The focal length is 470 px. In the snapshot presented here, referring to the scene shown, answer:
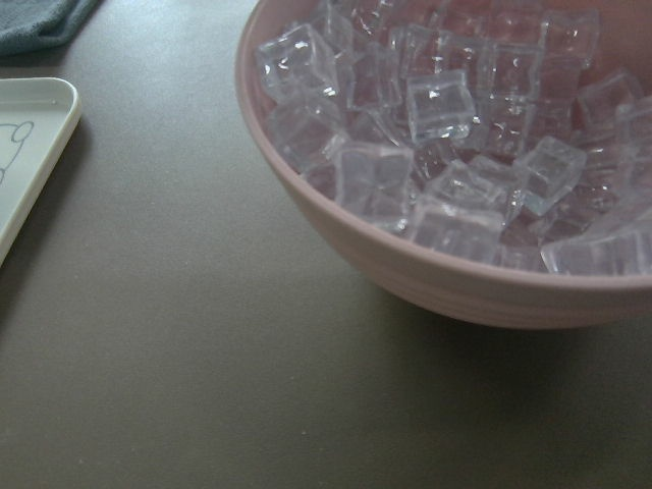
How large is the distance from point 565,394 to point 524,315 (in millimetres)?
81

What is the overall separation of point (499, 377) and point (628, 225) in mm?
76

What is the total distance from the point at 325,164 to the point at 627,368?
14.6 centimetres

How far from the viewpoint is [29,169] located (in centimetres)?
28.0

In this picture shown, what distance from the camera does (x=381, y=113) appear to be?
0.188m

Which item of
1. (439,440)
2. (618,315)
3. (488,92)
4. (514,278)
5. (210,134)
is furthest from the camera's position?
(210,134)

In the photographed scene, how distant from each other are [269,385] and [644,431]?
0.146 metres

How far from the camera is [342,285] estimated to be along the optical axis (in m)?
0.223

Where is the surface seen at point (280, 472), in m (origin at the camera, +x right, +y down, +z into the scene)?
(-0.018, 0.086, 0.182)

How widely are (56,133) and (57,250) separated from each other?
7.9 centimetres

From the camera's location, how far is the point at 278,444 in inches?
7.38

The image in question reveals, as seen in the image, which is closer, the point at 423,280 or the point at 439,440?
the point at 423,280

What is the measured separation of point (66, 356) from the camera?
216 mm

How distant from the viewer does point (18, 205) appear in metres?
0.255

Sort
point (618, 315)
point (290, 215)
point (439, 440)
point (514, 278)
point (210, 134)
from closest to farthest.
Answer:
point (514, 278), point (618, 315), point (439, 440), point (290, 215), point (210, 134)

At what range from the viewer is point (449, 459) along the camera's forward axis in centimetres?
17.8

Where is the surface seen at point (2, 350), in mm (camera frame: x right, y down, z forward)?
(-152, 49, 221)

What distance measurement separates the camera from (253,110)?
150 millimetres

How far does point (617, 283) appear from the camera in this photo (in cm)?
10.5

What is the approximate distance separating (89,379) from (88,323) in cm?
2.8

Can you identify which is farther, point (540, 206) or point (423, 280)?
point (540, 206)

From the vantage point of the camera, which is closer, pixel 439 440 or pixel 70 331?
pixel 439 440

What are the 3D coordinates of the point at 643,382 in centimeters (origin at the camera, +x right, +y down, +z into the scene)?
(12.5, 5.3, 18.6)
